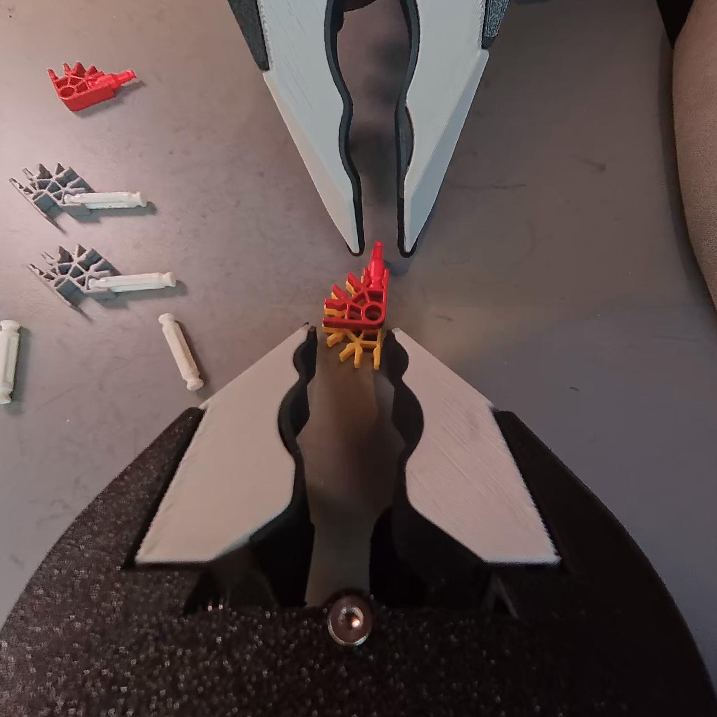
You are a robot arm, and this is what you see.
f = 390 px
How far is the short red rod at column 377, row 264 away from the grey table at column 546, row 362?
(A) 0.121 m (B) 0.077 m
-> B
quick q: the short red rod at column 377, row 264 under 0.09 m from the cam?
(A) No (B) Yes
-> A
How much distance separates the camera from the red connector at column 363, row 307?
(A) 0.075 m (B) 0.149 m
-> B
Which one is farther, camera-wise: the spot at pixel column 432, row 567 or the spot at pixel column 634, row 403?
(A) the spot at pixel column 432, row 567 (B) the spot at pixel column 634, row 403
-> B
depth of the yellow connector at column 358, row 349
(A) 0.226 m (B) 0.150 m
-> B
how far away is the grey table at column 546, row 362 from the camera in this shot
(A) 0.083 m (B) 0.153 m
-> B
